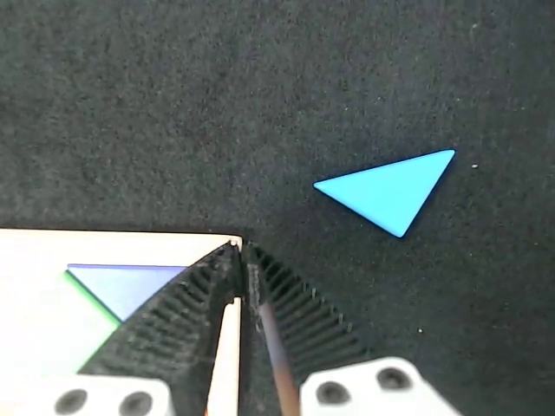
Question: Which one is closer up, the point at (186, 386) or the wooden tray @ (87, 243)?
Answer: Going with the point at (186, 386).

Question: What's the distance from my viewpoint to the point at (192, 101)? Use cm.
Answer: The point at (192, 101) sits about 13.7cm away.

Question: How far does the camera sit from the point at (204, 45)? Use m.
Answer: It's roughly 0.135m from the lens.

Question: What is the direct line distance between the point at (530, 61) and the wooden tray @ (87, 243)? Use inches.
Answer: 6.5in

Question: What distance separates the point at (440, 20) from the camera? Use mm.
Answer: It's 133mm away.

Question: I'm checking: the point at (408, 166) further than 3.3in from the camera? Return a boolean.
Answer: true

